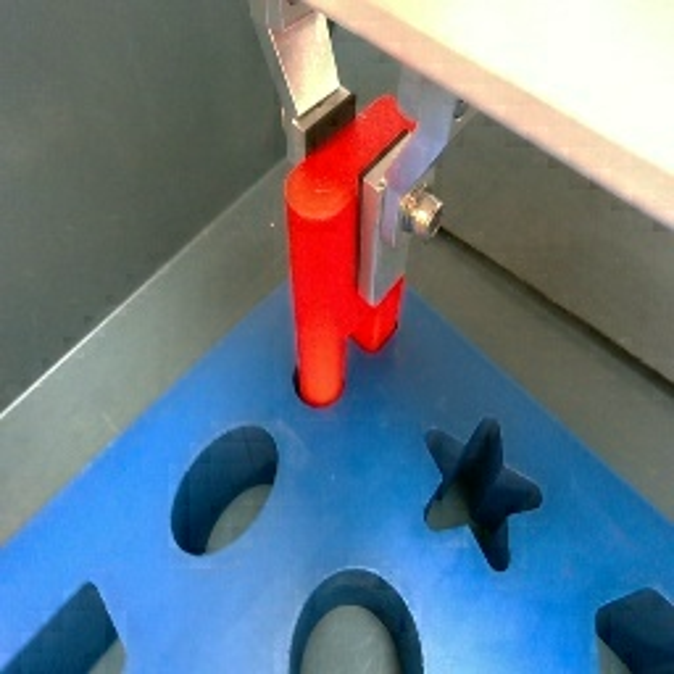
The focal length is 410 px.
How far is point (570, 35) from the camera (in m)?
0.062
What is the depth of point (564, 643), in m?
0.132
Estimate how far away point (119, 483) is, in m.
0.156
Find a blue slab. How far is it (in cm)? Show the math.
Location: (343, 517)
Endpoints: (75, 480), (620, 480)
Size in the image = 620 - 75 = 545 px
True size: about 20.9 cm
Depth = focal length * true size / size in the image = 410 * 20.9 / 545 = 15.7 cm
